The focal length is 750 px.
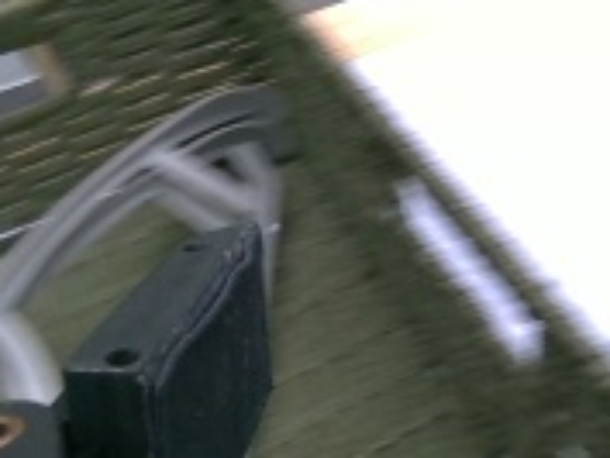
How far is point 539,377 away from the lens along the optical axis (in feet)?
0.639

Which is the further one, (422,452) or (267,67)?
(267,67)

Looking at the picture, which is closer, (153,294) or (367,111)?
(153,294)

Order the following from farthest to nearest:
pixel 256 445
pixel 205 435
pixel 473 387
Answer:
pixel 256 445, pixel 473 387, pixel 205 435

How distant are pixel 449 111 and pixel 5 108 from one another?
49.30 inches

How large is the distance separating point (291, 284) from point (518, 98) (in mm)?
174

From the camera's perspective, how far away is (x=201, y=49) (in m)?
0.359

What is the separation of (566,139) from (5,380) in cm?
27.8

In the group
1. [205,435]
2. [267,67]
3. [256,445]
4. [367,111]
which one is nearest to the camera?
[205,435]

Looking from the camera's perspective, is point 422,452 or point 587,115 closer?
point 422,452

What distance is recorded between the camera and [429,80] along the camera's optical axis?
1.413 feet

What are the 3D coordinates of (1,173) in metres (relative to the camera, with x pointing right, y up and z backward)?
(-0.134, 0.025, -0.363)

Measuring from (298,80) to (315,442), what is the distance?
0.469ft

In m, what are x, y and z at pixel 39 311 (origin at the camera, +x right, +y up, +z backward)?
(-0.113, -0.036, -0.349)

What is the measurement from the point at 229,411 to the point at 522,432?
0.545ft

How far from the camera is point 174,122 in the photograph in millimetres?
345

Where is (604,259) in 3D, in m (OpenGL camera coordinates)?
(0.135, -0.014, -0.322)

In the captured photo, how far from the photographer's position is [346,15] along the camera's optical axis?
52.4 cm

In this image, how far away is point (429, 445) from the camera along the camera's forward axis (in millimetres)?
274

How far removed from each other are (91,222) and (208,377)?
0.810ft

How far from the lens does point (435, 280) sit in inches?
10.02

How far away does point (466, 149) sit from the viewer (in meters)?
0.385

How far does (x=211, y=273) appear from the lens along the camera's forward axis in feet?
0.291
